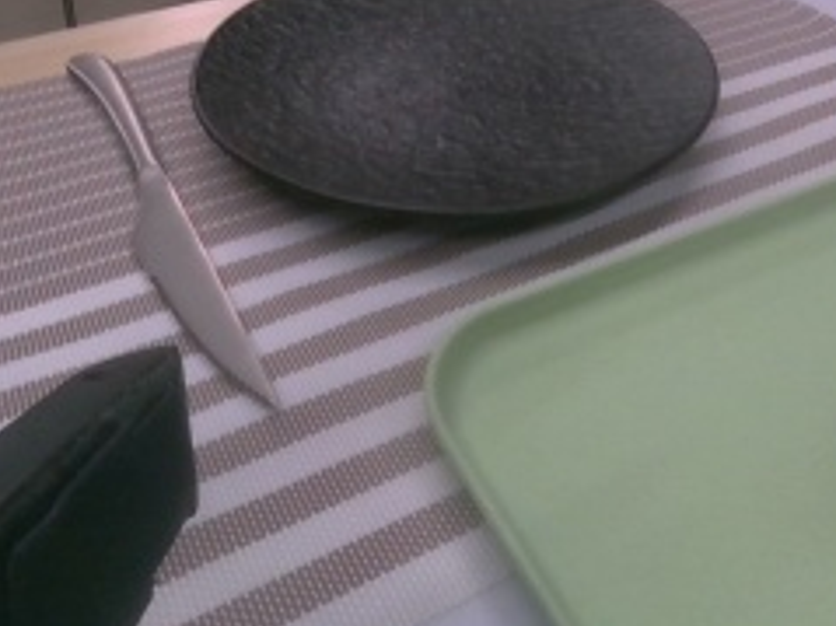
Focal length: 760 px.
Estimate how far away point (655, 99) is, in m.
0.295
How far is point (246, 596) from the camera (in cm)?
17.7
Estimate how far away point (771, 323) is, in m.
0.234
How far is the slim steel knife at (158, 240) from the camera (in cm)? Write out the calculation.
Real span ≈ 2.0 cm
Opposite edges: (137, 251), (190, 225)
Apparent span = √((190 − 137)² + (251 − 225)²) = 59 px
Distance = focal length × real span ÷ apparent span = 760 × 2.0 ÷ 59 = 25.8 cm
